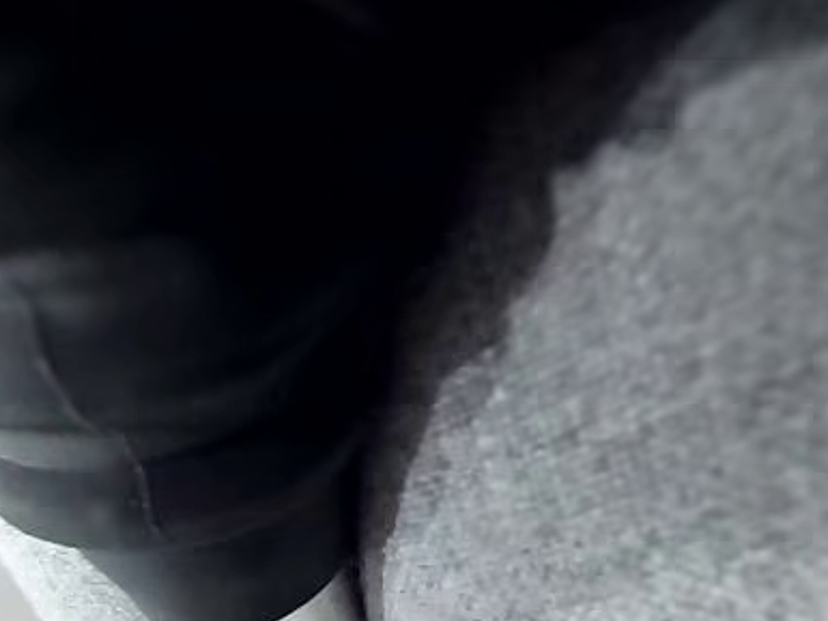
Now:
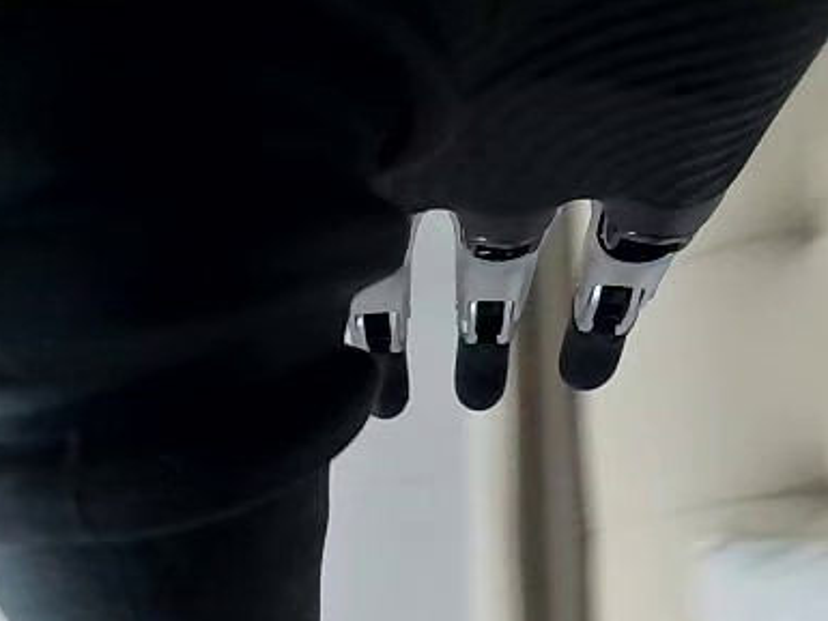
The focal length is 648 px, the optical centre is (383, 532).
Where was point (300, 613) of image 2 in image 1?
on the gripper
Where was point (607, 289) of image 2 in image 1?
moved
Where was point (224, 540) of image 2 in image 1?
on the gripper
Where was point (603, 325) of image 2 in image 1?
moved
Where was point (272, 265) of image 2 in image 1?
on the gripper
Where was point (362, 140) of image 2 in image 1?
on the gripper
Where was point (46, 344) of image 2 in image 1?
on the gripper
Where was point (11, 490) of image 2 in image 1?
on the gripper
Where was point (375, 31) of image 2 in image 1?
on the gripper
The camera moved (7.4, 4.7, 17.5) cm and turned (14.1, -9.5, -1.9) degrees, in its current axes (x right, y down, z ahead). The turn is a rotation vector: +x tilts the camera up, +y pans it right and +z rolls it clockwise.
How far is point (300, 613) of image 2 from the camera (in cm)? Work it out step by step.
Match in image 1: it moves with the camera, so can't triangulate
Estimated depth: about 7.1 cm
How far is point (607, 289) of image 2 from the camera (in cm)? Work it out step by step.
Match in image 1: it moved, so can't triangulate
Estimated depth: about 14.6 cm
